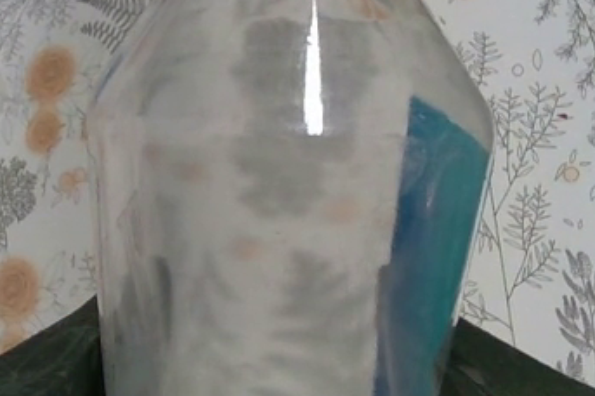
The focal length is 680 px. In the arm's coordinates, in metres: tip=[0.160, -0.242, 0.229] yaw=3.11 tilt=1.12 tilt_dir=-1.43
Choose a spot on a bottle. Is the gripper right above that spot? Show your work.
Bottle: pixel (274, 294)
Where the gripper would land: (273, 276)
Offset right in the image ≈ 0.024 m
Offset up in the image ≈ -0.008 m
Image right, in the arm's axes = (cos(yaw), sin(yaw)) = (cos(3.11), sin(3.11)) = (-1.000, 0.032)
Image up, in the arm's axes = (-sin(yaw), cos(yaw)) = (-0.032, -1.000)
Move = offset right × image right + offset up × image up = 0.024 × (-1.000, 0.032) + (-0.008) × (-0.032, -1.000) = (-0.024, 0.009) m
Goal = tip + move = (0.160, -0.242) + (-0.024, 0.009) = (0.136, -0.233) m
Distance to move = √((-0.024)² + 0.009²) = 0.026 m
Lined up (within 0.02 m)? 0.026 ≥ 0.02, so no
